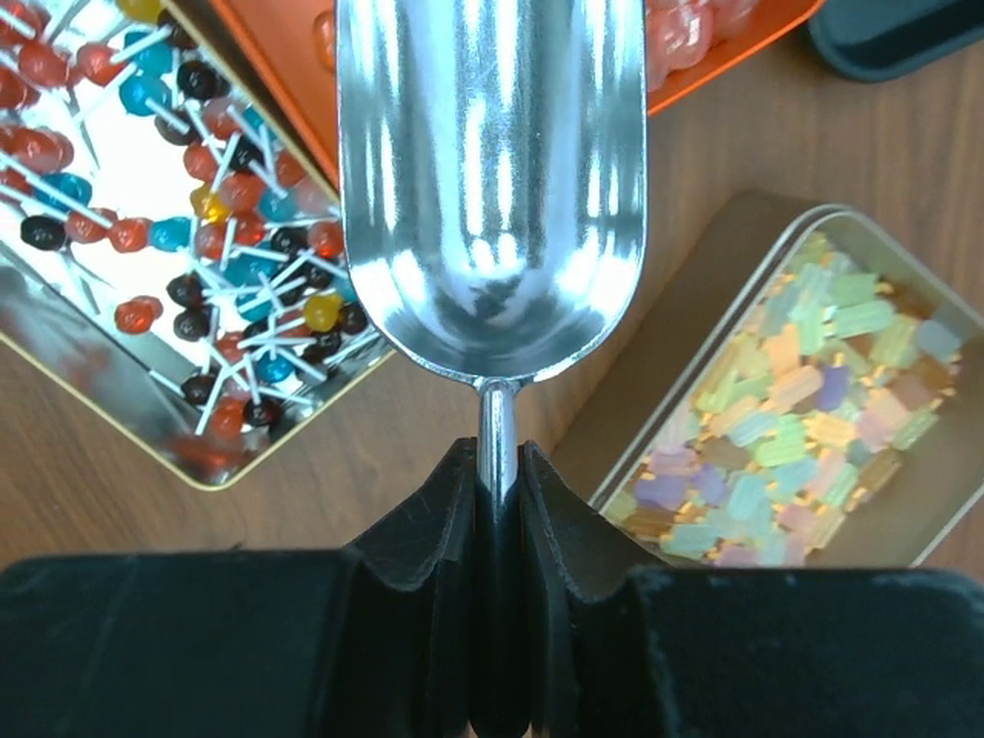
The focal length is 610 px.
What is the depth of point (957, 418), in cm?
33.0
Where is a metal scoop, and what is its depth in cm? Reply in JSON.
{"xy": [494, 116], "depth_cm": 11.0}
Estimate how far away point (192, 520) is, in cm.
29.1
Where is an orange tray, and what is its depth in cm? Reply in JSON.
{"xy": [274, 31], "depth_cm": 22.0}
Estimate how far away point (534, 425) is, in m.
0.307
